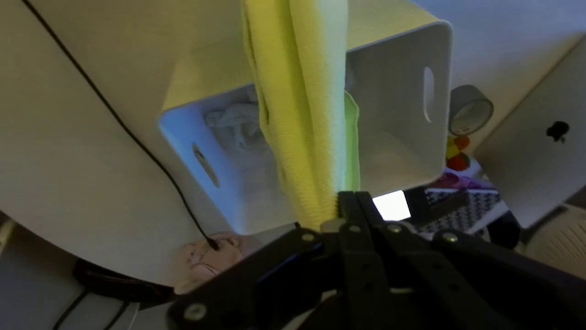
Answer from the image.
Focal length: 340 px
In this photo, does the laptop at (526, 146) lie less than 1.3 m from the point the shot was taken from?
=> yes
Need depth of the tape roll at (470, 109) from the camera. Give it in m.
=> 0.672
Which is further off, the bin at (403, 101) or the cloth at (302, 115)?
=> bin
